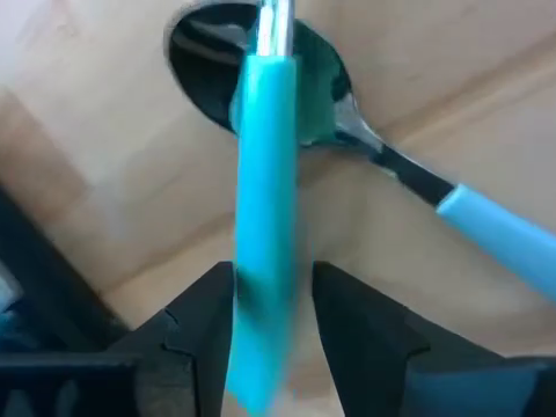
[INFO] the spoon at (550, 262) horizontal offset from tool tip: Right: 60 mm.
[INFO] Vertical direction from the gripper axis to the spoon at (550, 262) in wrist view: Up.
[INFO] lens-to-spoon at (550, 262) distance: 83 mm.
